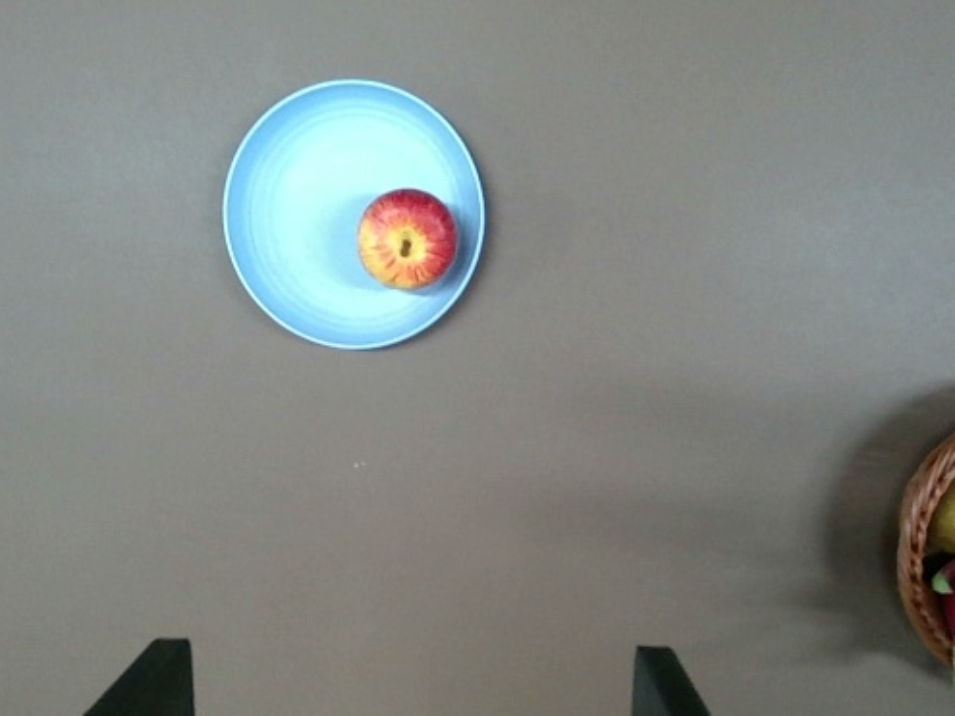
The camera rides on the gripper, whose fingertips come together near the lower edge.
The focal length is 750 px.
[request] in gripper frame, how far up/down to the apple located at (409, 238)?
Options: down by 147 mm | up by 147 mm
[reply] up by 147 mm
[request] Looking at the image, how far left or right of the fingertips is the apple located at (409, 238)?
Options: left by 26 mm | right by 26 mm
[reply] left by 26 mm
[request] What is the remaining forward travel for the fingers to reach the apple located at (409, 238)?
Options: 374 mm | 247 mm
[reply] 374 mm
